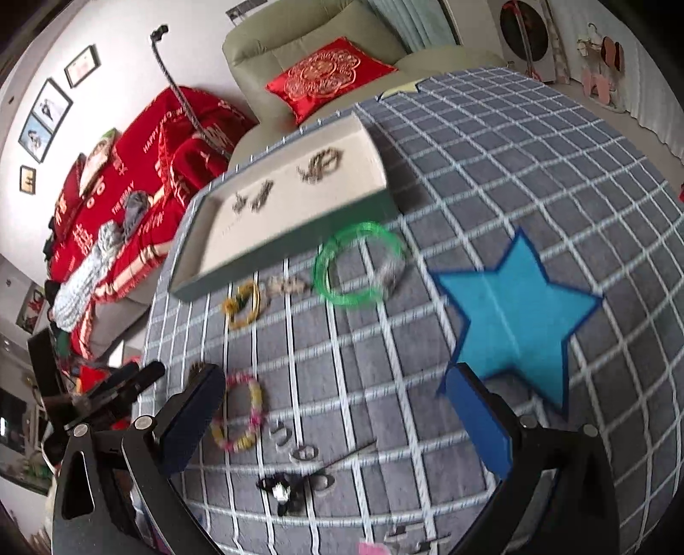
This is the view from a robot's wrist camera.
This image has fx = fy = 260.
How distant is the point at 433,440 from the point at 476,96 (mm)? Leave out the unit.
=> 433
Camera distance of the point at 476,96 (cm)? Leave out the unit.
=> 26.9
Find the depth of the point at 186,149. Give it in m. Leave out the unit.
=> 0.763
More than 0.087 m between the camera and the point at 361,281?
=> Yes
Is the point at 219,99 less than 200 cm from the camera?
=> Yes
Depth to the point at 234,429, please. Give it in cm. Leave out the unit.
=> 19.2
